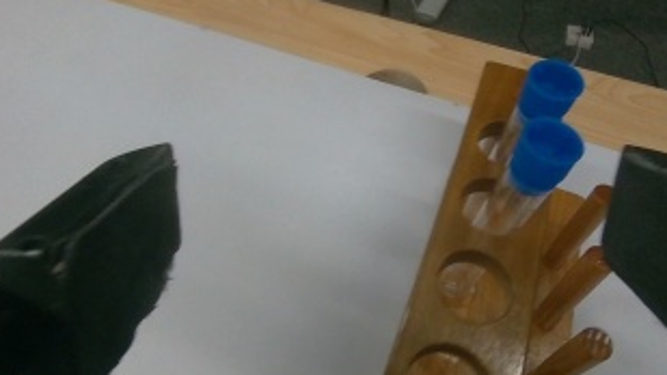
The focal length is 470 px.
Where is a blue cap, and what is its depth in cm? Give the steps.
Pixel: (551, 145)
Edges: (527, 192), (562, 123)
Size in the image = sqrt((562 - 527)^2 + (192 - 123)^2) = 77 px
Real size: about 2.1 cm
Distance from the camera = focal length * real size / size in the image = 470 * 2.1 / 77 = 12.8 cm
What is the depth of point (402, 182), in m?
0.267
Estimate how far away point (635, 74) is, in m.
1.269
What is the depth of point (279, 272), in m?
0.232
